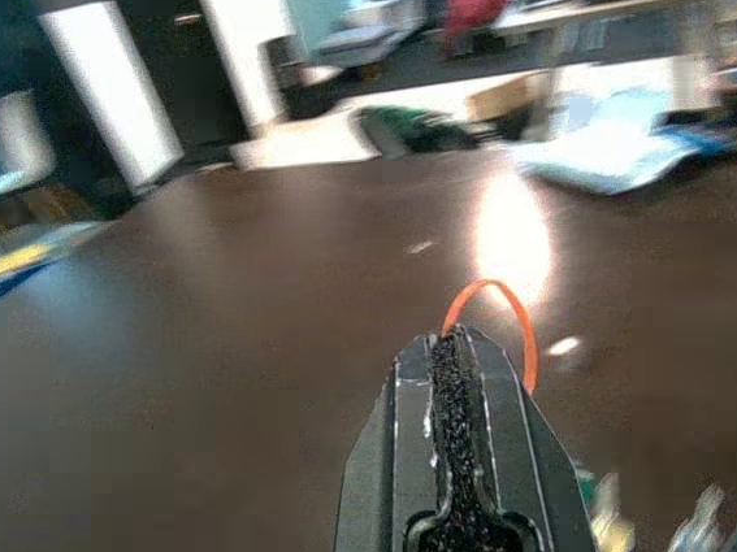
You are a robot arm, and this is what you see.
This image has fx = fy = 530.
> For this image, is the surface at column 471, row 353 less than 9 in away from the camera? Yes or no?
yes
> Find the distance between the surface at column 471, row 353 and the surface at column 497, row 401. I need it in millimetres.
14 mm
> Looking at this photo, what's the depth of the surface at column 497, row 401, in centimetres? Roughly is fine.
8 cm
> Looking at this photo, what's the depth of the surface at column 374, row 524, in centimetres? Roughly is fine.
6 cm
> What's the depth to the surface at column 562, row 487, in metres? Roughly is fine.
0.07 m
